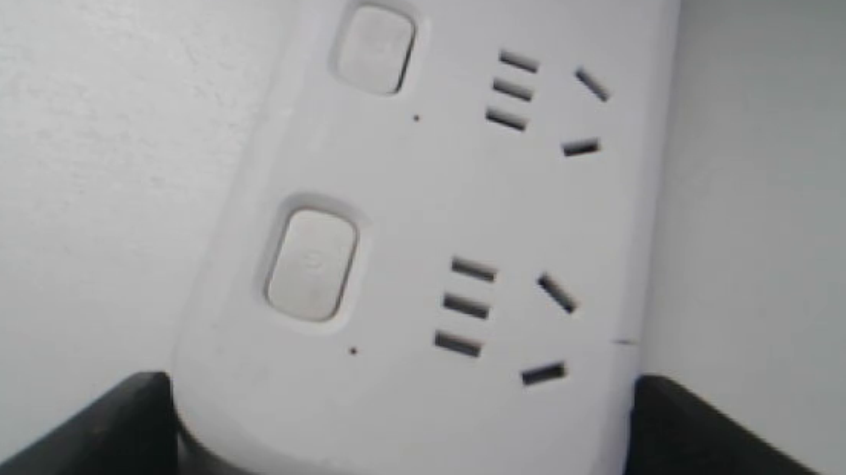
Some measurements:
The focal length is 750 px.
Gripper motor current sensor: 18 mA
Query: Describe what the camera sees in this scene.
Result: A white power strip with rounded corners lies at a slant on a pale surface, with slotted sockets on one side and rounded rectangular buttons on the other. Dark gripper fingers show at the bottom left and bottom right corners. The image is somewhat blurry and mostly white and grey.
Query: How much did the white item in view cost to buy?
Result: I can't tell its price from a photo.
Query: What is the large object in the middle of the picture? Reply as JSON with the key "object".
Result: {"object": "power strip"}
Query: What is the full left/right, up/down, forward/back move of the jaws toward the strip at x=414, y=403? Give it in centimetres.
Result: 0.1 centimeters right; 1.9 centimeters up; 1.3 centimeters back
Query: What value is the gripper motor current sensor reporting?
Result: The gripper motor current sensor reports 18 mA.
